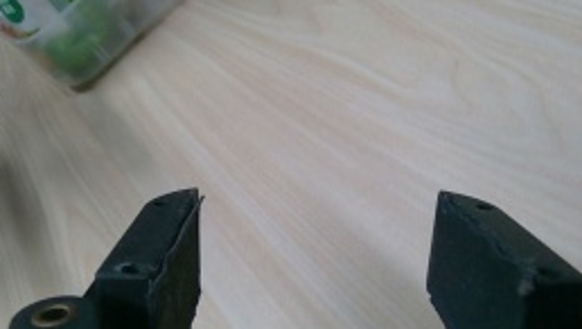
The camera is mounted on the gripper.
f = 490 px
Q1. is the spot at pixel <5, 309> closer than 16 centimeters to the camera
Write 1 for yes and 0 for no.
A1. 0

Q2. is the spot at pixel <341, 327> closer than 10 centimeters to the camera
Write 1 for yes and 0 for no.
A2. 0

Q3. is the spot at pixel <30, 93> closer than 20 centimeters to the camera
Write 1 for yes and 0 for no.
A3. 0

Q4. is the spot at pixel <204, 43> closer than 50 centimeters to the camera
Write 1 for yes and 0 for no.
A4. 1

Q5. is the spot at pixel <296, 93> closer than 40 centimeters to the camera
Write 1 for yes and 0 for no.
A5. 1

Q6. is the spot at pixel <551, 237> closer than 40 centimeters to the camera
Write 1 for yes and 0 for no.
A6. 1

